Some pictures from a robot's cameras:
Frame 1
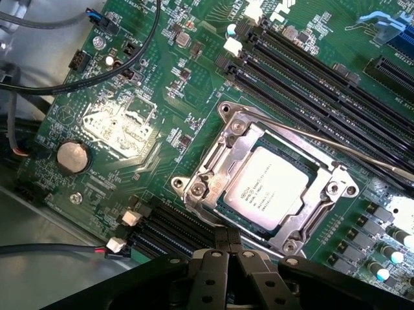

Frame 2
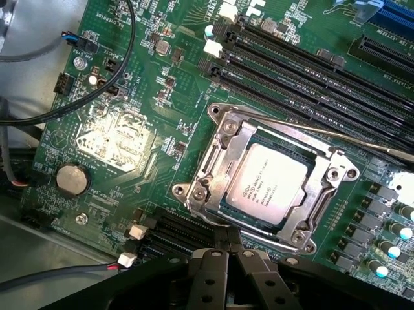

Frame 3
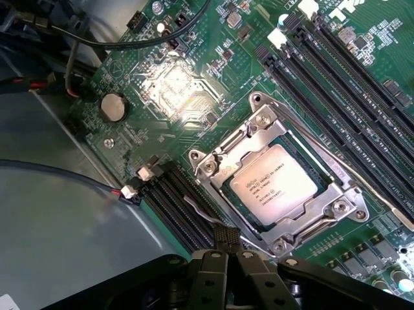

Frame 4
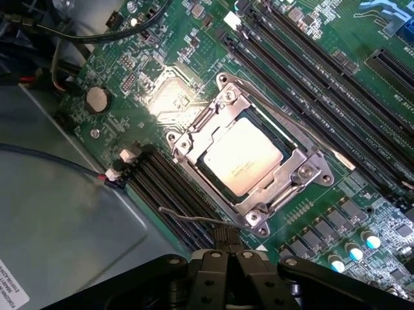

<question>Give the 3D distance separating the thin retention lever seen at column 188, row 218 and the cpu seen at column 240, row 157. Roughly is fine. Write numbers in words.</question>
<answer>Six centimetres</answer>
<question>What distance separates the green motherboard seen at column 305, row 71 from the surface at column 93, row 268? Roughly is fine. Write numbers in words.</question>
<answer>Seventeen centimetres</answer>
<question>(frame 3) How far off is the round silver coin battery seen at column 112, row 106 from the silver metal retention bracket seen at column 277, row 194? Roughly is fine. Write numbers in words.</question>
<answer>Thirteen centimetres</answer>
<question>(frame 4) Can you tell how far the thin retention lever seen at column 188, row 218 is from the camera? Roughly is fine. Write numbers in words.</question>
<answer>Nineteen centimetres</answer>
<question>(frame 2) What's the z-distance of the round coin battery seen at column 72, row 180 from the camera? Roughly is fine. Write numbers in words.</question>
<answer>Sixteen centimetres</answer>
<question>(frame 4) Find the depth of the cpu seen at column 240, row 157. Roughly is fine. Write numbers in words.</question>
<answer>Seventeen centimetres</answer>
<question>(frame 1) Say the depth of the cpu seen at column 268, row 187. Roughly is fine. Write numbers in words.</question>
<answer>Fifteen centimetres</answer>
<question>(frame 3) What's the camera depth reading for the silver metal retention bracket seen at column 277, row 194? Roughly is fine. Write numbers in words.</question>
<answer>Sixteen centimetres</answer>
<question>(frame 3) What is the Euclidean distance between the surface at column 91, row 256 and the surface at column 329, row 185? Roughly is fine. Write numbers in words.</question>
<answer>Fourteen centimetres</answer>
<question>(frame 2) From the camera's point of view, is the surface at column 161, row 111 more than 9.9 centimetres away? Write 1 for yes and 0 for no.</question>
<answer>1</answer>
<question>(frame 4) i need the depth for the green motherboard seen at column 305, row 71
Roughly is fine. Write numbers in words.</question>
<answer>Fifteen centimetres</answer>
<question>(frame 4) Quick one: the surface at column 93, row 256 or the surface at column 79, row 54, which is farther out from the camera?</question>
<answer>The surface at column 79, row 54</answer>
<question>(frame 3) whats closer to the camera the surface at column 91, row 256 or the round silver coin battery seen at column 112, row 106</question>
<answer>The surface at column 91, row 256</answer>
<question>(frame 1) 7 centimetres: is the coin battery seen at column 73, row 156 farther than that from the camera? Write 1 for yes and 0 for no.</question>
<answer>1</answer>
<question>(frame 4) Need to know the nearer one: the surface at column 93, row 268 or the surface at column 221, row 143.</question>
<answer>The surface at column 93, row 268</answer>
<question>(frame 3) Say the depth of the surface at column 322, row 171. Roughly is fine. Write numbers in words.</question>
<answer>Fifteen centimetres</answer>
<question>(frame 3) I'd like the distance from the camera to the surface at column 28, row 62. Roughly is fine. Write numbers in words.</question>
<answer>Twenty centimetres</answer>
